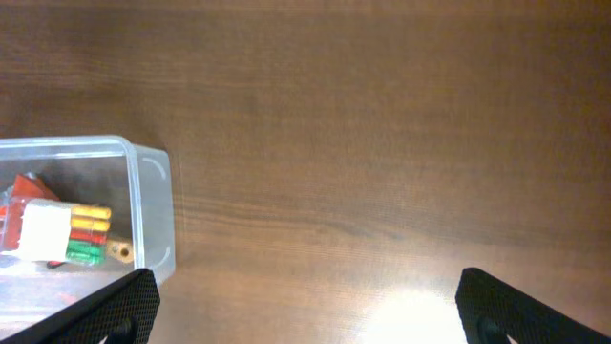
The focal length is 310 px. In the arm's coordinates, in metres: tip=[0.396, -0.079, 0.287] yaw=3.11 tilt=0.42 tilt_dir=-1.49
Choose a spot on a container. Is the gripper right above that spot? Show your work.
Container: at (98, 170)
Where the gripper would land: (316, 196)
Error right in the picture ≈ -0.291 m
Error up in the picture ≈ 0.033 m
Picture right, in the arm's axes = (cos(yaw), sin(yaw)) = (cos(3.11), sin(3.11)) = (-1.000, 0.032)
Picture up, in the arm's axes = (-sin(yaw), cos(yaw)) = (-0.032, -1.000)
Move = error right * picture right + error up * picture up = -0.291 * (-1.000, 0.032) + 0.033 * (-0.032, -1.000) = (0.290, -0.042) m
Goal = tip + move = (0.396, -0.079) + (0.290, -0.042) = (0.686, -0.121) m
Distance to move = sqrt(0.290^2 + (-0.042)^2) = 0.293 m
Lined up (within 0.02 m)? 0.293 >= 0.02, so no
